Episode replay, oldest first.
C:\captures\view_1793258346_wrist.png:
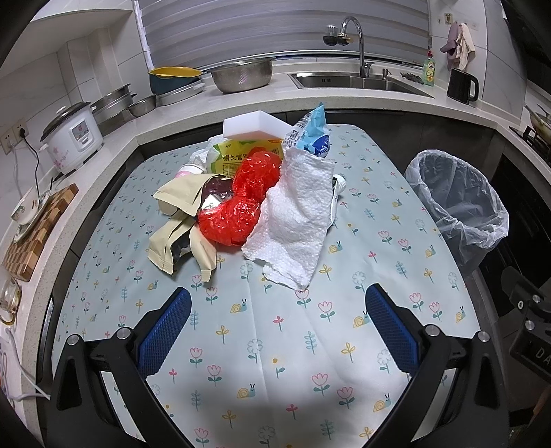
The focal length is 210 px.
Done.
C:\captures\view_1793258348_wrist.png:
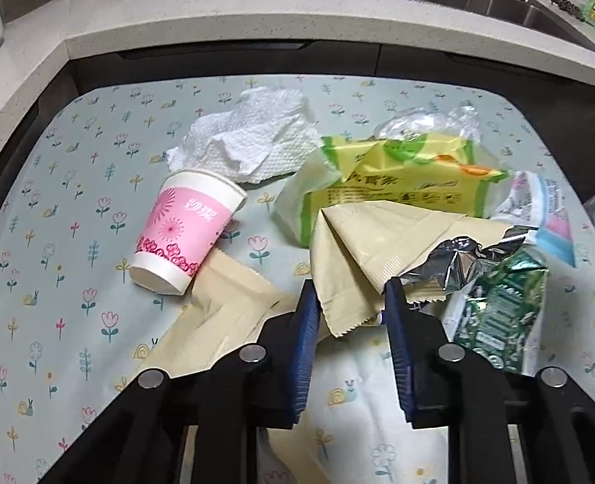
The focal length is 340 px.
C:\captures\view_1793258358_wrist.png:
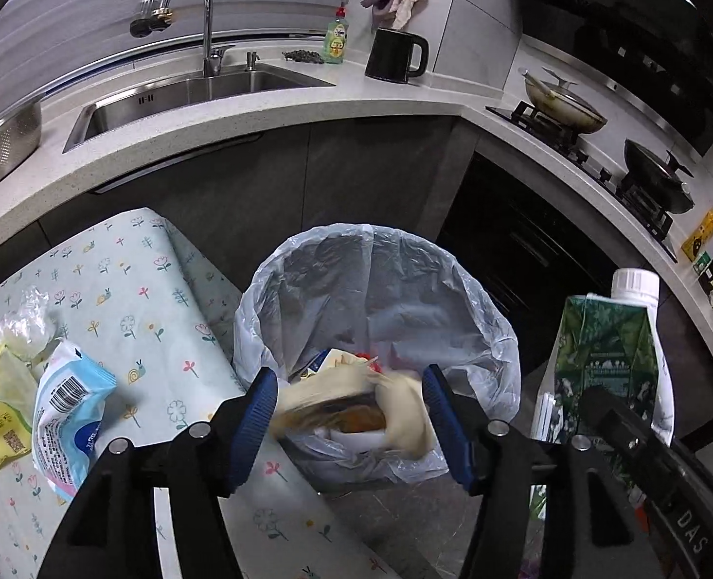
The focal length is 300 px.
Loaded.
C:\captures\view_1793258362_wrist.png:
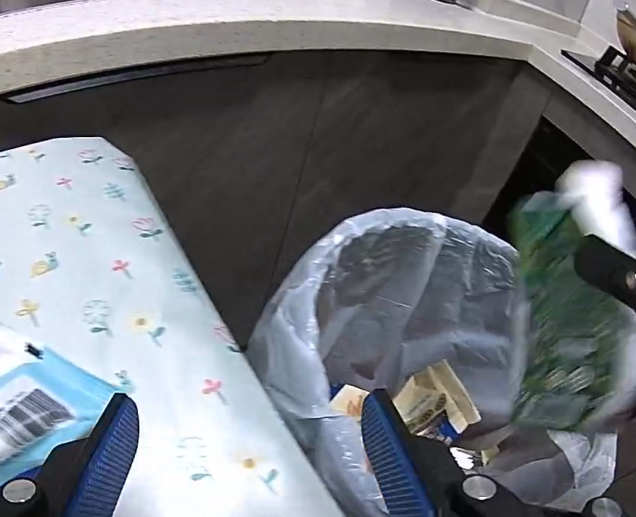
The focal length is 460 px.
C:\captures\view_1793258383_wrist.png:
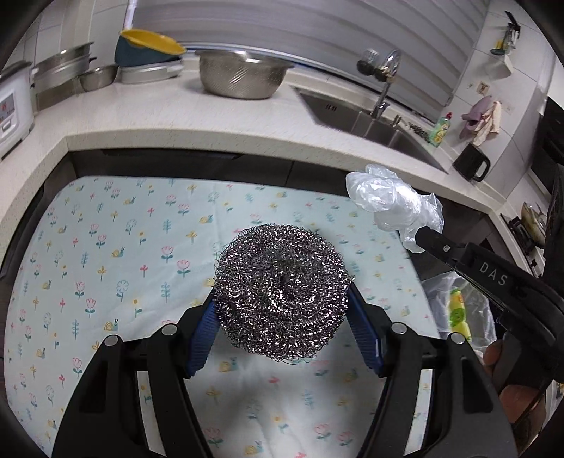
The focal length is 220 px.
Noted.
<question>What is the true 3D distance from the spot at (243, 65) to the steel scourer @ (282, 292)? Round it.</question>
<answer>51 cm.</answer>
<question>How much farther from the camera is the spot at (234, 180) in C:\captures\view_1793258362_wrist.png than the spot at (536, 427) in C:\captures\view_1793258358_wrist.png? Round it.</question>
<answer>49 cm.</answer>
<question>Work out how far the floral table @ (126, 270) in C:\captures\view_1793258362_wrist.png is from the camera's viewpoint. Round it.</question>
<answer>26 cm.</answer>
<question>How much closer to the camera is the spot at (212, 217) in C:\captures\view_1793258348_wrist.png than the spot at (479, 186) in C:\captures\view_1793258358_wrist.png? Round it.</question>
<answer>60 cm.</answer>
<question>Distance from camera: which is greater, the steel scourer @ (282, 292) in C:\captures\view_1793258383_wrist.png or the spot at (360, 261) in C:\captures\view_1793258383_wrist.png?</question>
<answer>The spot at (360, 261) in C:\captures\view_1793258383_wrist.png.</answer>
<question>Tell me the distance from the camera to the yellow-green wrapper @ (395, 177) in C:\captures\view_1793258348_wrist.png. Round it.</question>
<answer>23 cm.</answer>
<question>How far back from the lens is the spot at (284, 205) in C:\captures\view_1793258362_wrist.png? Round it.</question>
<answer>73 cm.</answer>
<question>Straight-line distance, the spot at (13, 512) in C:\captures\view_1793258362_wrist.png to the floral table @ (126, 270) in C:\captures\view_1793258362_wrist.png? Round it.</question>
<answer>22 cm.</answer>
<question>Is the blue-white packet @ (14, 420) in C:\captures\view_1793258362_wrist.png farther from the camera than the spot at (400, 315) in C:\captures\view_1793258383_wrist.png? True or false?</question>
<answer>False.</answer>
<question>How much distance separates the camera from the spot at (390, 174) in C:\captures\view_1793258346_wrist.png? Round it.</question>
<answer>35 cm.</answer>
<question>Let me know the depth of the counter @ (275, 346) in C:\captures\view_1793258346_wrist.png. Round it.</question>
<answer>20 cm.</answer>
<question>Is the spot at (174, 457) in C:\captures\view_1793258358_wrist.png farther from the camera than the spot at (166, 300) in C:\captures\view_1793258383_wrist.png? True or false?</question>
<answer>False.</answer>
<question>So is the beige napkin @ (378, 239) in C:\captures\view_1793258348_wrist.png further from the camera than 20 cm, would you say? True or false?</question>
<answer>False.</answer>
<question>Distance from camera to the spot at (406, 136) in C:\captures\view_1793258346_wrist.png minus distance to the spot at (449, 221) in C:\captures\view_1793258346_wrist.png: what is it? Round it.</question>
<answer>36 cm.</answer>
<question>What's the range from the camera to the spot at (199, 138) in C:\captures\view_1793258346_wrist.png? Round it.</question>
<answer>60 cm.</answer>
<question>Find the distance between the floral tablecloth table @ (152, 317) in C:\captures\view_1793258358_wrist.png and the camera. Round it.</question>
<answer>22 cm.</answer>
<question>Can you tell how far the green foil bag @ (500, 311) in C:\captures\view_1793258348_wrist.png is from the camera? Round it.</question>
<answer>21 cm.</answer>
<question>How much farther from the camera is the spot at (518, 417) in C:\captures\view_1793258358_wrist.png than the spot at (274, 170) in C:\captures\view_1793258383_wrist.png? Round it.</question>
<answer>55 cm.</answer>
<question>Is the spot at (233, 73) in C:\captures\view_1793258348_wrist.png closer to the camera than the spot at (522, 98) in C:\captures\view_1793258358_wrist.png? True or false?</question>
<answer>True.</answer>
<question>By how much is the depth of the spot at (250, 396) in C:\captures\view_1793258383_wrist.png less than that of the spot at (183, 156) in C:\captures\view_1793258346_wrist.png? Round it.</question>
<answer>36 cm.</answer>
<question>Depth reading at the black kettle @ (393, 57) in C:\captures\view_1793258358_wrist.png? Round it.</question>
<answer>65 cm.</answer>
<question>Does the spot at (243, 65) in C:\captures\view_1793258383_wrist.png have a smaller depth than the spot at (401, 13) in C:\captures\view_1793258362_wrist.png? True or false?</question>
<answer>True.</answer>
